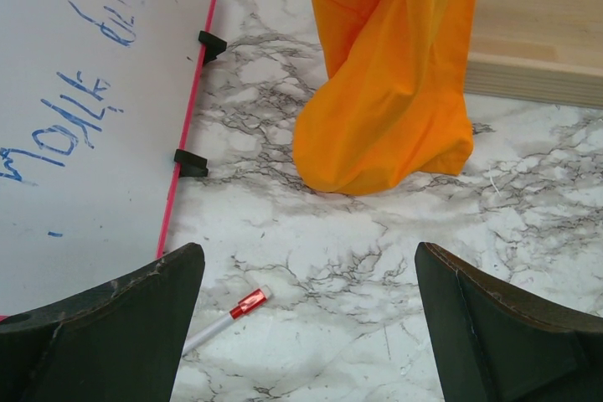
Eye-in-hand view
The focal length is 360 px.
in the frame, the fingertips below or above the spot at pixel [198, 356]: above
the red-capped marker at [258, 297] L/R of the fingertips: left
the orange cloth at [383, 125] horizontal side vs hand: right
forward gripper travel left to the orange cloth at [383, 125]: 136 millimeters
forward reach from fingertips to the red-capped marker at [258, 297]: 67 millimeters
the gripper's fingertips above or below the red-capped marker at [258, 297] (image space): above
